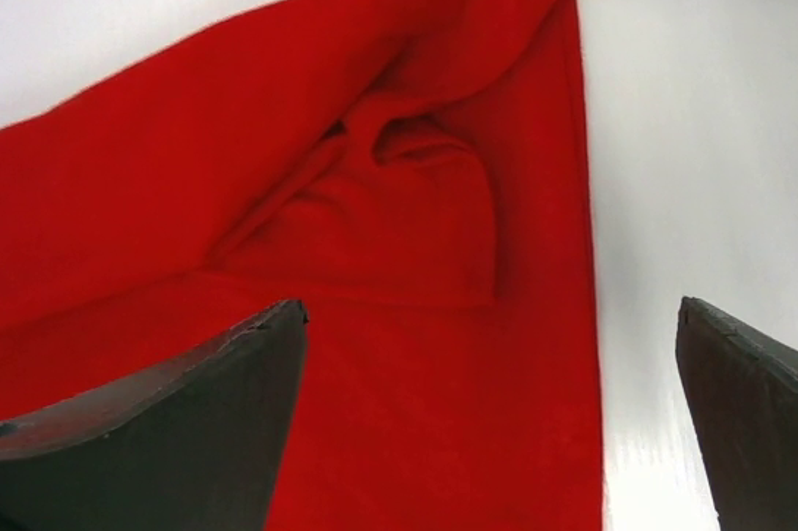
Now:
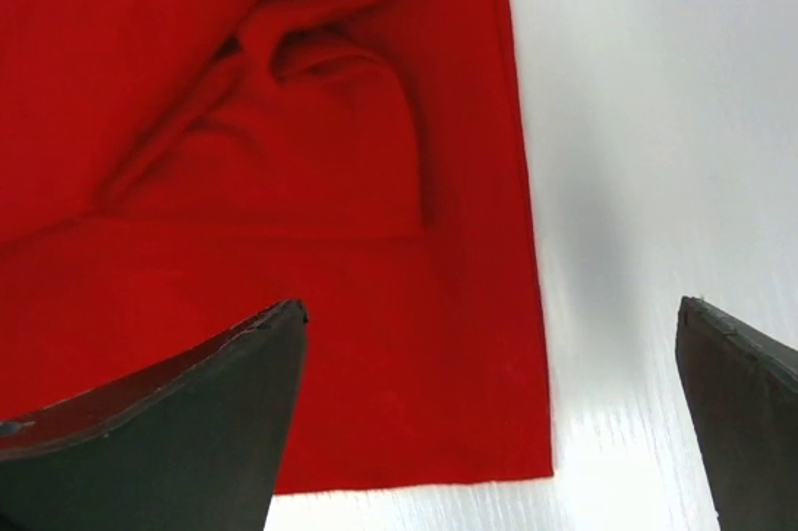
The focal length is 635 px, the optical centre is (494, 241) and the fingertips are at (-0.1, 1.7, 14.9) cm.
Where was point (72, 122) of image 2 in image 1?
[195, 187]
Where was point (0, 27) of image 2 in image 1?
[148, 105]
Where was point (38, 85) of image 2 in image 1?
[171, 154]
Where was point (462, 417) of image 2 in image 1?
[519, 483]
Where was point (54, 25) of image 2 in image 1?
[191, 105]
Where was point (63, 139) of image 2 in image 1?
[186, 202]
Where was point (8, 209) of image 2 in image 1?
[131, 260]
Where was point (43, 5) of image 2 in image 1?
[184, 88]
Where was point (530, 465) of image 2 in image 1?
out of view
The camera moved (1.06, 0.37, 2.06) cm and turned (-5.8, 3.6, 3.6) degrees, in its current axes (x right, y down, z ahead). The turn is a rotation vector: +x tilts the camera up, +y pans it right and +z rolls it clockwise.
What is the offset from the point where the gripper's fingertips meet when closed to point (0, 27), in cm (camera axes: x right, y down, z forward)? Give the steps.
Match in image 1: (148, 105)
Lens distortion: small
With the camera's turn undone = (148, 105) rotated by (5.8, -3.6, -3.6) degrees = (74, 54)
Parallax in x = 74 - 0 = 74 px
Pixels from centre = 74 - 494 = -420 px
Depth = (focal length · move right - pixels from centre · move ahead) / parallax = (635 · 1.06 - (-420) · 2.06) / 74 = (673.1 - (-865.2)) / 74 = 1538.3 / 74 = 20.8 cm
Right of the camera ≈ -16.4 cm
Down from the camera ≈ -7.1 cm
From the fingertips = (right, down, depth) - fingertips = (-16.4, -7.1, 20.8) - (-0.1, 1.7, 14.9) = (-16.3, -8.8, 5.9) cm
Would closing now pinch that exact spot? no
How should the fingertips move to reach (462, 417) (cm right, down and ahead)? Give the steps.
Match in image 1: (519, 483)
Lens distortion: small
With the camera's turn undone = (519, 483) rotated by (5.8, -3.6, -3.6) degrees = (492, 411)
Parallax in x = 492 - 462 = 30 px
Pixels from centre = 492 - 494 = -2 px
Depth = (focal length · move right - pixels from centre · move ahead) / parallax = (635 · 1.06 - (-2) · 2.06) / 30 = (673.1 - (-4.12)) / 30 = 677.22 / 30 = 22.6 cm
Right of the camera = (x - centre x) · depth / focal length = (462 - 494) · 22.6 / 635 = -1.1 cm
Down from the camera = (y - centre y) · depth / focal length = (417 - 241) · 22.6 / 635 = 6.3 cm
From the fingertips = (right, down, depth) - fingertips = (-1.1, 6.3, 22.6) - (-0.1, 1.7, 14.9) = (-1.0, 4.6, 7.7) cm
Would closing now pinch that exact spot? no
